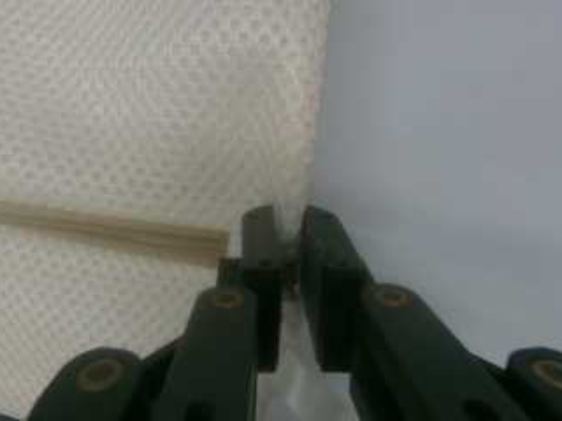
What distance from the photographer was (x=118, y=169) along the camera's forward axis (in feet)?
0.352

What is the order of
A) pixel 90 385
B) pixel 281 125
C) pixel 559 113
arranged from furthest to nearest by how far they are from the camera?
1. pixel 559 113
2. pixel 281 125
3. pixel 90 385

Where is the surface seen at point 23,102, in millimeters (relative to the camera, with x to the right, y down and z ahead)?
(-79, -33, 110)

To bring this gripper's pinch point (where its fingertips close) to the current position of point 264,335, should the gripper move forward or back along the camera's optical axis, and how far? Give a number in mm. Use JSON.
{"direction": "back", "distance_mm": 35}

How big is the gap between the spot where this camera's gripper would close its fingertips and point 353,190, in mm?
35

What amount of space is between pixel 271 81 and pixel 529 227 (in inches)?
3.89

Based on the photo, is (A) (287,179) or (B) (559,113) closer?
(A) (287,179)

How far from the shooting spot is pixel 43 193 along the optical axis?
0.112 m

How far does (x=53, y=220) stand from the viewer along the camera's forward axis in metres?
0.113

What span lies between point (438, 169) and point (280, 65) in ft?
0.218

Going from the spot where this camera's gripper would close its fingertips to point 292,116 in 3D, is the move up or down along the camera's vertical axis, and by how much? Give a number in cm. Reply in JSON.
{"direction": "up", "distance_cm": 3.0}

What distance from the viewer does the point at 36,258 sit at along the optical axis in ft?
0.382

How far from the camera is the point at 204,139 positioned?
0.103 metres

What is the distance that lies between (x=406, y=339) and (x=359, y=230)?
7.7 centimetres

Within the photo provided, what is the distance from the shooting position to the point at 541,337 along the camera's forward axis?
0.451 ft

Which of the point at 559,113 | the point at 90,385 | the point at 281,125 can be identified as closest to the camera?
the point at 90,385

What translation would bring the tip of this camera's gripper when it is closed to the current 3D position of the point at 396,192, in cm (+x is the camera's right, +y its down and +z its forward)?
(3.9, -1.3, 1.9)

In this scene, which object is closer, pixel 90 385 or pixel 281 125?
pixel 90 385

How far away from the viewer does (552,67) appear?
0.410 feet

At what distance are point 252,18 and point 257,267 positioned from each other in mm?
66

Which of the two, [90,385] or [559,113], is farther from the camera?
[559,113]

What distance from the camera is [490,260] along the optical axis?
13.4 centimetres

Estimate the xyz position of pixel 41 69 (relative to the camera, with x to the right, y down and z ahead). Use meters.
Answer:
(-0.073, -0.043, 0.110)

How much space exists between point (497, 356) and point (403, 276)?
0.144ft

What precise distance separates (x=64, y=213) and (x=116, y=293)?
0.098 feet

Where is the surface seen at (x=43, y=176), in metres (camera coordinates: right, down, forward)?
(-0.073, -0.010, 0.111)

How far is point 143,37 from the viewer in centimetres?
10.4
